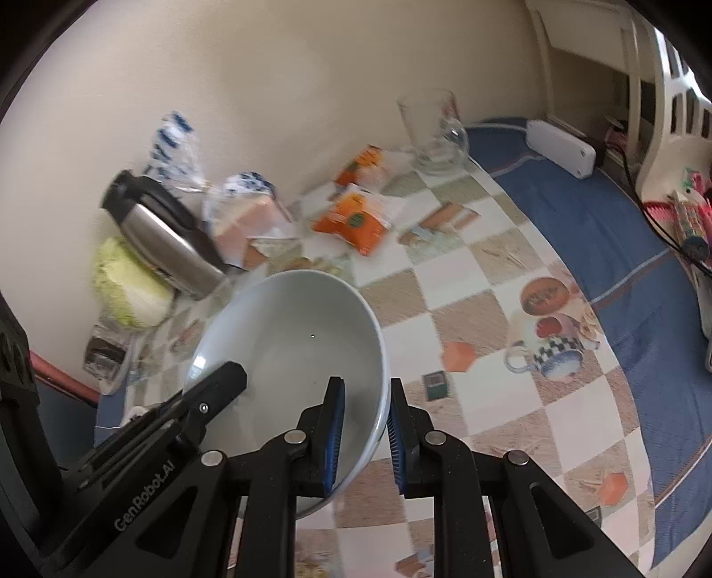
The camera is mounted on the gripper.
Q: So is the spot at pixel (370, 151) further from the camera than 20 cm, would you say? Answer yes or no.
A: Yes.
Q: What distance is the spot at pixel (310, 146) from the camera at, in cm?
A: 40.6 cm.
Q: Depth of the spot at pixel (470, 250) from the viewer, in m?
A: 0.274 m.
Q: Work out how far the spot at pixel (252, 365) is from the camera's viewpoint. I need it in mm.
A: 153 mm.
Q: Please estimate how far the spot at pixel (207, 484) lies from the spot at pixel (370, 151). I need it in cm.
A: 45.2 cm.
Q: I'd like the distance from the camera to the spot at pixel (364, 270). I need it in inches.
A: 12.6 in.
